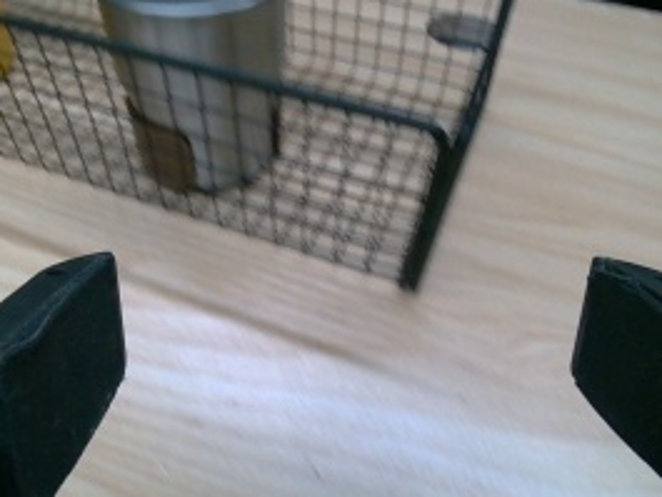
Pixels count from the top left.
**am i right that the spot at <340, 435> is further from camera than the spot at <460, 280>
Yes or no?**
no

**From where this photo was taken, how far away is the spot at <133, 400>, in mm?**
178 mm

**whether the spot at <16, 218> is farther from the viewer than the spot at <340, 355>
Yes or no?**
yes

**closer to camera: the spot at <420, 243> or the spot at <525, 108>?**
the spot at <420, 243>

